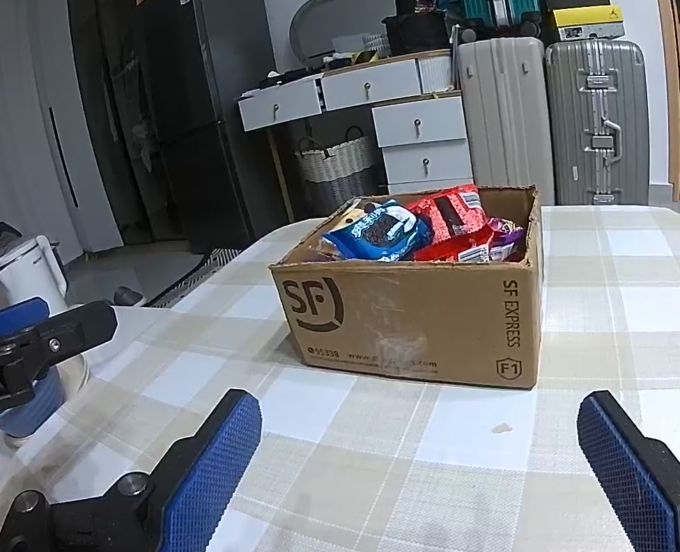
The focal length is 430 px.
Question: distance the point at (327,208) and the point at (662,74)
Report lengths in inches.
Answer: About 70.1 inches.

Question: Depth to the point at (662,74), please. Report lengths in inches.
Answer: About 56.8 inches.

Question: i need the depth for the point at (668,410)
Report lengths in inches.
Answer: About 9.0 inches.

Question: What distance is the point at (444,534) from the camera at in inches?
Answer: About 8.4 inches.

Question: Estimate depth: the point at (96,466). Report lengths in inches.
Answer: About 13.3 inches.

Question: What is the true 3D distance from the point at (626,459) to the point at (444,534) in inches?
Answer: About 7.4 inches.

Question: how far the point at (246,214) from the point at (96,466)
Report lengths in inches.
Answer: About 75.1 inches.

